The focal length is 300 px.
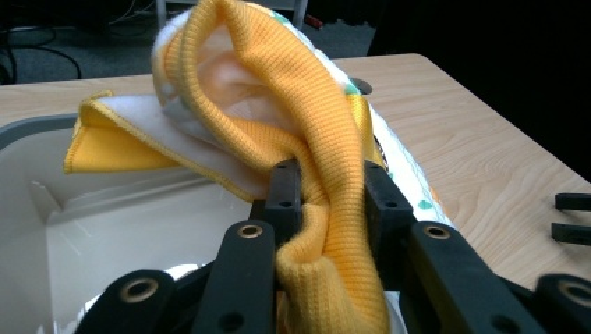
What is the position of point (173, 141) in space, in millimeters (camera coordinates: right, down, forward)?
(-47, -10, 115)

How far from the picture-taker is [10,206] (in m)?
0.212

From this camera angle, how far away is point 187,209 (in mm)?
290

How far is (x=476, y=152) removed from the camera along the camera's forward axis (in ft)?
1.538

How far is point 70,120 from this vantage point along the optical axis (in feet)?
0.727

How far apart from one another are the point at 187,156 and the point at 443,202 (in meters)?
0.350

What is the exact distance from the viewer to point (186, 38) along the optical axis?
8.9cm

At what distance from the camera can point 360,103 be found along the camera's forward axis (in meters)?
0.123

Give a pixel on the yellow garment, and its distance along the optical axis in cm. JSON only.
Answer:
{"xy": [307, 139], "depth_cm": 9.8}

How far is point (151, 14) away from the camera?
67.41 inches

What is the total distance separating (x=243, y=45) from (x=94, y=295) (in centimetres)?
23.1

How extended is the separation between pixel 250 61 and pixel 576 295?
0.320ft

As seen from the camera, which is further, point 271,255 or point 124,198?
point 124,198

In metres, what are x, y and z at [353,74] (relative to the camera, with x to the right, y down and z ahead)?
(0.103, -0.167, 0.542)

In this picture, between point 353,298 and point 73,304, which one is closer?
point 353,298

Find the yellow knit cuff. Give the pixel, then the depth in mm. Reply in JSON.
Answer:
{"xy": [333, 277], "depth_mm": 69}

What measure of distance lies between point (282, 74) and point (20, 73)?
5.534ft

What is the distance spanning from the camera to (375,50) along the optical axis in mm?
1505

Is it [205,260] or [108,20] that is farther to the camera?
[108,20]
